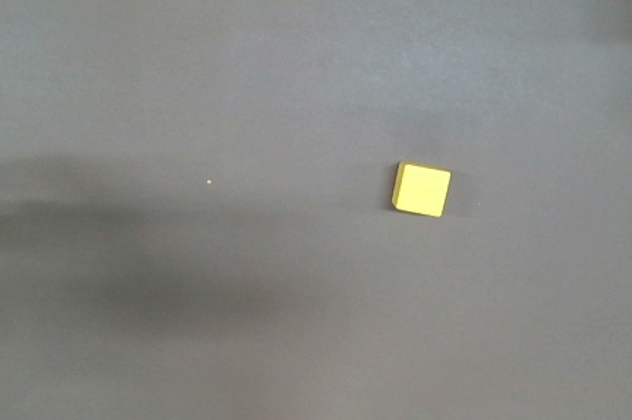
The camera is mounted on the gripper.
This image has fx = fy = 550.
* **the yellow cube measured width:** 56 millimeters
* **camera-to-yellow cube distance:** 584 millimeters
